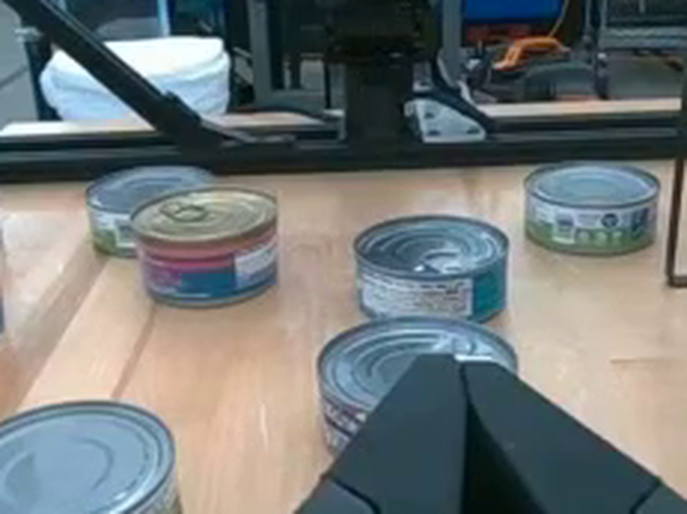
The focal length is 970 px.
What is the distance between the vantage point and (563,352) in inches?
18.85

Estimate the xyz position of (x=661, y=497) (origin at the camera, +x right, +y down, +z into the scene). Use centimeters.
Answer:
(2.4, 1.8, 7.2)

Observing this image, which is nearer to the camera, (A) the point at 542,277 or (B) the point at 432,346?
(B) the point at 432,346

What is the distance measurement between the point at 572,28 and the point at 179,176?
386.9cm

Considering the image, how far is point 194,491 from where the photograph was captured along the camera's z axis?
1.284 ft

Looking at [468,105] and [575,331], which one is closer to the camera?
[575,331]

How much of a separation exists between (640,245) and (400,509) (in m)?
0.552

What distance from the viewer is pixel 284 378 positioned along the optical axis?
0.469m

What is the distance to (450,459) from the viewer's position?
79mm

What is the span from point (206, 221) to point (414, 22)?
0.257m

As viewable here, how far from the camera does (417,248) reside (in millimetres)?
528

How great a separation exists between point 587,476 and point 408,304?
1.406ft

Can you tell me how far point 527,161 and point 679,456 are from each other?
394 millimetres

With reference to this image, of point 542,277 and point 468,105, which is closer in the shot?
point 542,277

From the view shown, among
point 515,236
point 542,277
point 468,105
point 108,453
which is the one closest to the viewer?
point 108,453

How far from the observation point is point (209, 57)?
242.3 centimetres

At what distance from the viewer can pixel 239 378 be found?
0.472 m

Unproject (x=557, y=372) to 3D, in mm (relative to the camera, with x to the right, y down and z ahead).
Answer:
(104, 56, 461)

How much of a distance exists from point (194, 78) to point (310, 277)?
1868 mm

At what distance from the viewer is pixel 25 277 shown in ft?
1.967

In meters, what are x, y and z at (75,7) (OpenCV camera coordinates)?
(-0.776, -0.728, 2.807)

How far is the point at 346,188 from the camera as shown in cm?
72.4

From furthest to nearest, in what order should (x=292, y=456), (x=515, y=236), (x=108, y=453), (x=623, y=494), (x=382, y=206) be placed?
(x=382, y=206) > (x=515, y=236) > (x=292, y=456) > (x=108, y=453) > (x=623, y=494)
